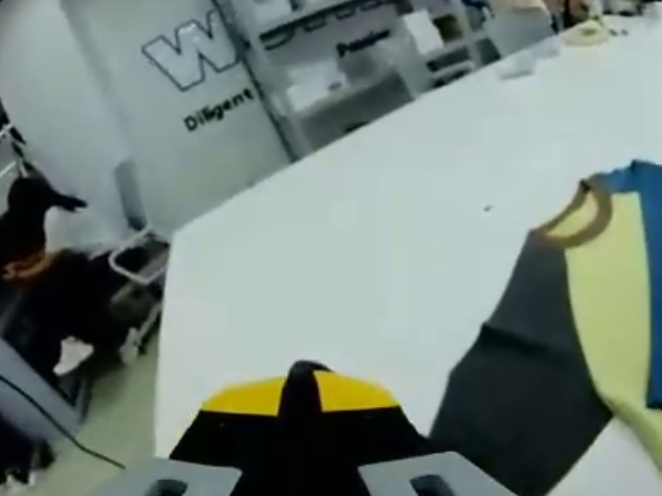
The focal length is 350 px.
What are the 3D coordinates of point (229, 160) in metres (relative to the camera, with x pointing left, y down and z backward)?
(0.736, -0.635, -2.403)

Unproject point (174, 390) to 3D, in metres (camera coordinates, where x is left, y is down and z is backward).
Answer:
(0.183, 0.177, -0.368)

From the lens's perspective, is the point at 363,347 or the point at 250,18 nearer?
the point at 363,347

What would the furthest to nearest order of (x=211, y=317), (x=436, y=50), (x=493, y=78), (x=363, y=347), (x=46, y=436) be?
1. (x=436, y=50)
2. (x=46, y=436)
3. (x=493, y=78)
4. (x=211, y=317)
5. (x=363, y=347)

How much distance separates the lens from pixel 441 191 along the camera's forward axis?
504 millimetres

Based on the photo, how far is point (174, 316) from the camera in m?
0.51

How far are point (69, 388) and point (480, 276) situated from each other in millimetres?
2001

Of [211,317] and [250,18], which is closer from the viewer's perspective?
[211,317]

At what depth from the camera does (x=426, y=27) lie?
2053mm

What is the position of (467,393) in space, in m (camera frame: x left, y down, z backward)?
(-0.108, 0.114, -0.242)

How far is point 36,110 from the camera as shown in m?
1.50

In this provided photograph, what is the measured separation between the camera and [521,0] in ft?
3.50

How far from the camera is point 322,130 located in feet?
7.99

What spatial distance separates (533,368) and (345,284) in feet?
0.80

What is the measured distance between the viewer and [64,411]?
1.29 meters

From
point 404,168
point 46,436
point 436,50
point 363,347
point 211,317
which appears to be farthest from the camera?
point 436,50

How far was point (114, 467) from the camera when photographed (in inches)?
43.50

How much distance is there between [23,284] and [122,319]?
592mm

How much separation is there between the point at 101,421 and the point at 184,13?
264.9 cm

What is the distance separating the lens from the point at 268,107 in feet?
7.80

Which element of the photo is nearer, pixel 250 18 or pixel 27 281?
pixel 27 281

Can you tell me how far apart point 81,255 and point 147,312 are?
1.665 feet

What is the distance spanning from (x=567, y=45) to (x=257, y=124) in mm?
2078
